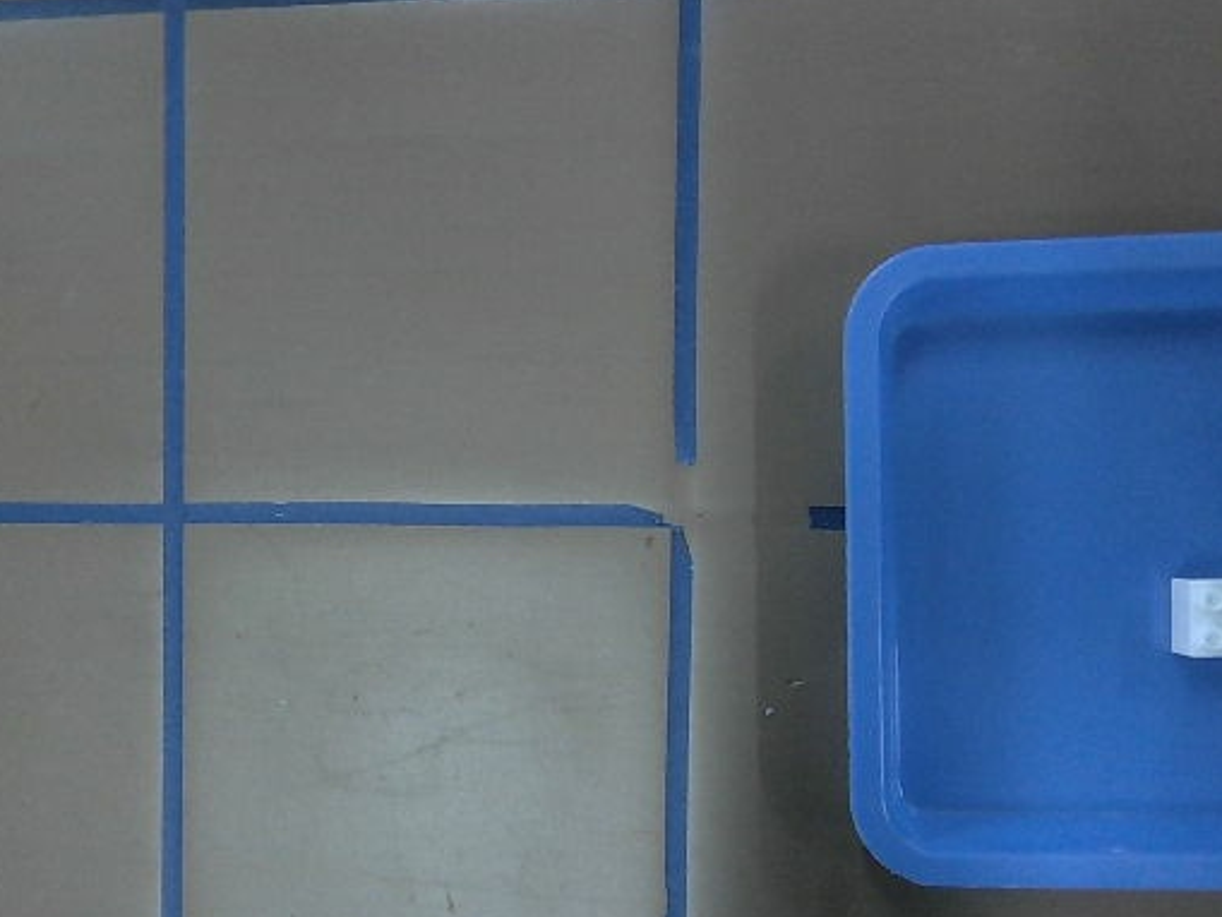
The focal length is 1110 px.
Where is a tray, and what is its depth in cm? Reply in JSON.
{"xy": [947, 464], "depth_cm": 48.7}
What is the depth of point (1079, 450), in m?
0.481
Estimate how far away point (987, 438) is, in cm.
48.5
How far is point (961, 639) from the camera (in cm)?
48.9
